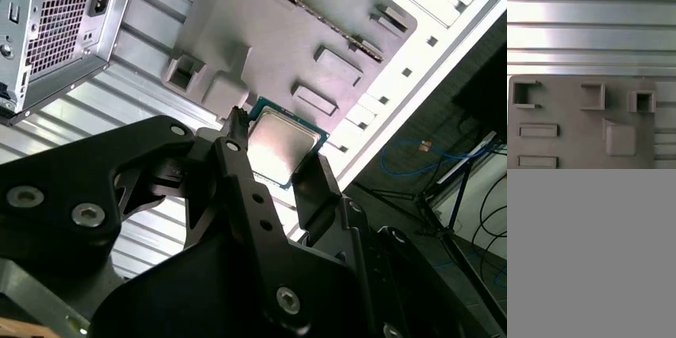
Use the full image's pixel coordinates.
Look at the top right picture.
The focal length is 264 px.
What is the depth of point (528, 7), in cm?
40.4
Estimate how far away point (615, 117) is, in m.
0.393
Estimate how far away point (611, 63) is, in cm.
40.3
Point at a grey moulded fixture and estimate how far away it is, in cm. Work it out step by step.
Location: (575, 113)
Opposite edges: (507, 144), (654, 149)
Size in pixels = sqrt((654 - 507)^2 + (149 - 144)^2) = 147 px
Actual size ≈ 21.8 cm
Distance = focal length * actual size / size in pixels = 264 * 21.8 / 147 = 39.2 cm
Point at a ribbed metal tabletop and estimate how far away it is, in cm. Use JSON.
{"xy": [608, 0], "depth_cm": 40.6}
